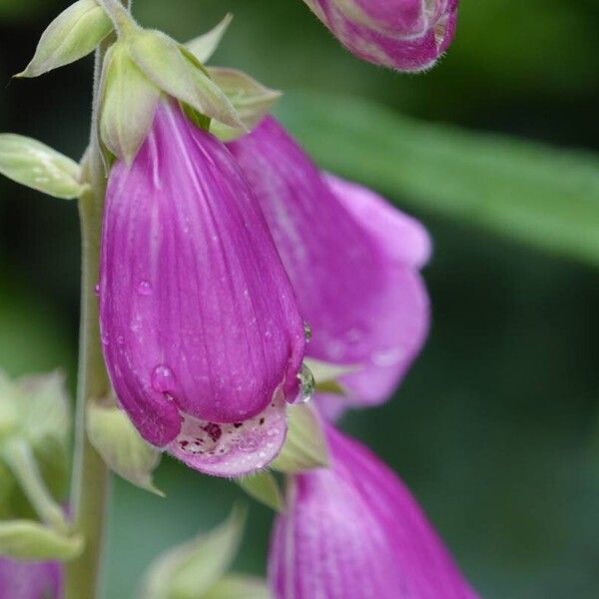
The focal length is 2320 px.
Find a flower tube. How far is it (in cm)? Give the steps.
Location: (198, 302)
Edges: (159, 105), (228, 473)
Size in the image = sqrt((228 - 159)^2 + (473 - 105)^2) = 374 px
Physical size ≈ 4.4 cm
Depth = focal length * physical size / size in the image = 2320 * 4.4 / 374 = 27.3 cm
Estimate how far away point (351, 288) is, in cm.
34.6
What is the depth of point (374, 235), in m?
0.360
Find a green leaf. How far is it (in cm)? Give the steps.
Location: (125, 104)
Edges: (122, 43), (128, 163)
Size in the image = sqrt((128 - 122)^2 + (163 - 43)^2) = 120 px
Physical size ≈ 1.4 cm
Depth = focal length * physical size / size in the image = 2320 * 1.4 / 120 = 27.1 cm
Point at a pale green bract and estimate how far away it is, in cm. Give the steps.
Location: (122, 445)
Edges: (89, 403), (162, 495)
Size in the image = sqrt((162 - 89)^2 + (495 - 403)^2) = 117 px
Physical size ≈ 1.5 cm
Depth = focal length * physical size / size in the image = 2320 * 1.5 / 117 = 29.7 cm
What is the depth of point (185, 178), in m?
0.275
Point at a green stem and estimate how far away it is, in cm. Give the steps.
Location: (89, 383)
Edges: (85, 595), (97, 52)
Size in the image = sqrt((97 - 85)^2 + (595 - 52)^2) = 543 px
Physical size ≈ 7.4 cm
Depth = focal length * physical size / size in the image = 2320 * 7.4 / 543 = 31.6 cm
